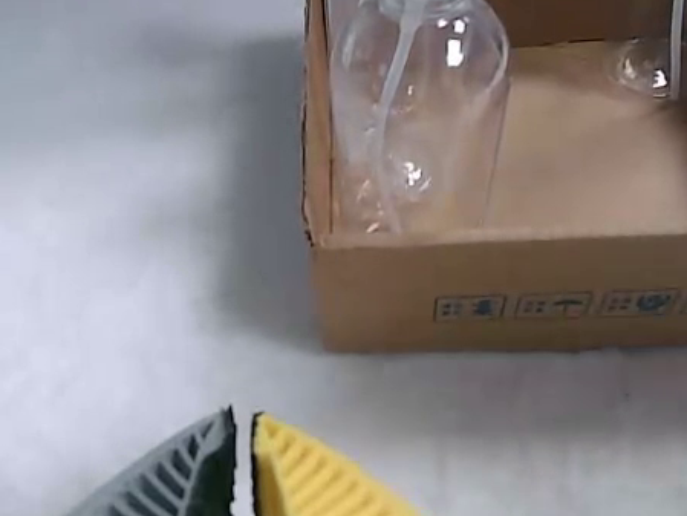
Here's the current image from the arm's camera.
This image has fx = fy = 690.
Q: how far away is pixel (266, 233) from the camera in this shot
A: The camera is 27.8 cm from pixel (266, 233).
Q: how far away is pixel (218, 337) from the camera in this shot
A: The camera is 25.3 cm from pixel (218, 337).
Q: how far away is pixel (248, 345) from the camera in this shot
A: The camera is 25.1 cm from pixel (248, 345).
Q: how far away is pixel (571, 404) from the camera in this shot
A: The camera is 23.6 cm from pixel (571, 404).
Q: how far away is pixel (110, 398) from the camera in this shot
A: The camera is 23.9 cm from pixel (110, 398).
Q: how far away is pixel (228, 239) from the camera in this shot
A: The camera is 27.9 cm from pixel (228, 239).
